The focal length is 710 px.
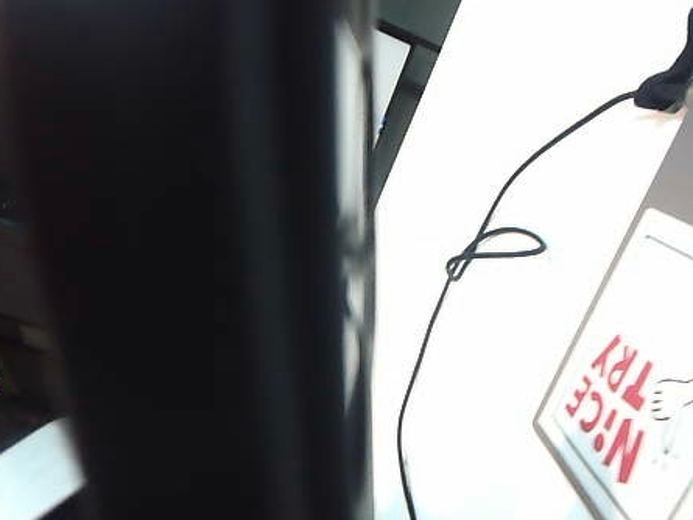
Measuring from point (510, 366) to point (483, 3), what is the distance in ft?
1.411

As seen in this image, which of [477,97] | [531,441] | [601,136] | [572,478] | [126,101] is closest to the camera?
[126,101]

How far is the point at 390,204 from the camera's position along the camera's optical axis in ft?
2.493

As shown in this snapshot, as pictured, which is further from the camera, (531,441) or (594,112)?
(594,112)

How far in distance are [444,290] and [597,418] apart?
25.9 centimetres

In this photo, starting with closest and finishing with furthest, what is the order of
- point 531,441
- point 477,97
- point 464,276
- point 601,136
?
1. point 531,441
2. point 601,136
3. point 464,276
4. point 477,97

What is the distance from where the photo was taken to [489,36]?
61.1 centimetres

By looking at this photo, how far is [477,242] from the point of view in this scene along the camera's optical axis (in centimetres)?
46.4

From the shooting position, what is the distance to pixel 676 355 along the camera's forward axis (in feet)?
0.688

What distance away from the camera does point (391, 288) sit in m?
0.635

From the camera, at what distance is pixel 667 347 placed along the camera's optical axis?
0.215 meters

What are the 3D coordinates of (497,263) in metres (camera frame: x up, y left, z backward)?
(-0.002, -0.091, -0.421)

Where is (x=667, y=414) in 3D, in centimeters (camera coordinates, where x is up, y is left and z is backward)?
(-4.6, -9.6, -20.5)

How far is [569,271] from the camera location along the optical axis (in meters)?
0.335

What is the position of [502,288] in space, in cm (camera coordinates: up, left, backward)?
(-1.7, -9.0, -40.3)

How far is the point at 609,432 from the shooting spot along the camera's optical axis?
0.228m

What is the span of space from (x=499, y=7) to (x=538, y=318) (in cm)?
36.6

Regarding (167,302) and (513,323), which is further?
(513,323)

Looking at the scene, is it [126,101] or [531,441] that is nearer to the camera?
[126,101]

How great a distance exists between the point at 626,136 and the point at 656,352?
0.142 m

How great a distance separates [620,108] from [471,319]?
0.154m

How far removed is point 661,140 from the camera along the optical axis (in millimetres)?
296

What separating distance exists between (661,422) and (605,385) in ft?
0.112
